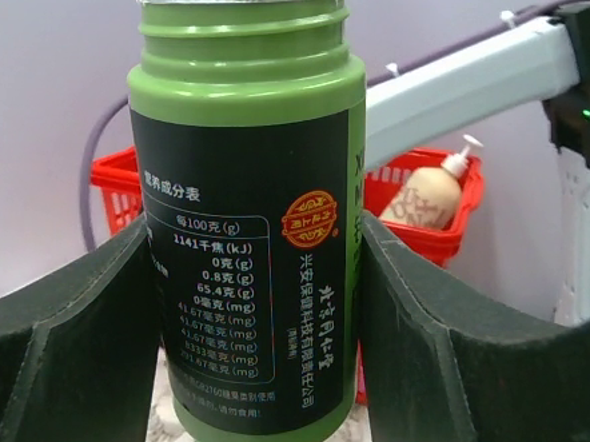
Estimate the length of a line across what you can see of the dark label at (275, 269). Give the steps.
Actual size ≈ 4.0 cm
Endpoints: (156, 273), (346, 268)
Size in the image = √((346 − 156)² + (273 − 268)²) = 190 px
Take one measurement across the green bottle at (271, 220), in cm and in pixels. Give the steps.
Actual size ≈ 4.4 cm
Endpoints: (148, 225), (359, 217)
Size in the image = √((359 − 148)² + (225 − 217)²) = 211 px
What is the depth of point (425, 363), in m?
0.071
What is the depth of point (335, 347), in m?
0.115
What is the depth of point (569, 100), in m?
0.406
